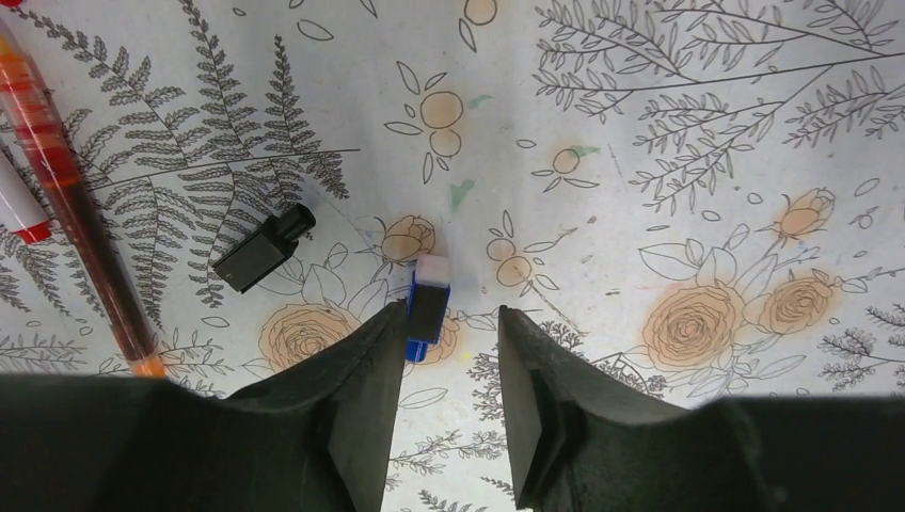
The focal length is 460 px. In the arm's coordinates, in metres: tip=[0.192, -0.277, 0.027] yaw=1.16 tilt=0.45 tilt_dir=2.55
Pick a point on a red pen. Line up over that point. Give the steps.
Red pen: at (32, 120)
Spot straight below the gripper: (445, 302)
Offset right in the picture ~ -0.113 m
Offset up in the picture ~ 0.062 m
Picture right, in the arm's axes = (cos(yaw), sin(yaw)) = (cos(1.16), sin(1.16)) = (0.399, 0.917)
Picture up, in the arm's axes = (-sin(yaw), cos(yaw)) = (-0.917, 0.399)
Move = offset right * picture right + offset up * picture up = -0.113 * (0.399, 0.917) + 0.062 * (-0.917, 0.399) = (-0.102, -0.079) m
Goal = tip + move = (0.192, -0.277) + (-0.102, -0.079) = (0.090, -0.356) m
Length of the move = sqrt((-0.102)**2 + (-0.079)**2) = 0.129 m
Lined up before the move (within 0.02 m)? 0.129 >= 0.02, so no
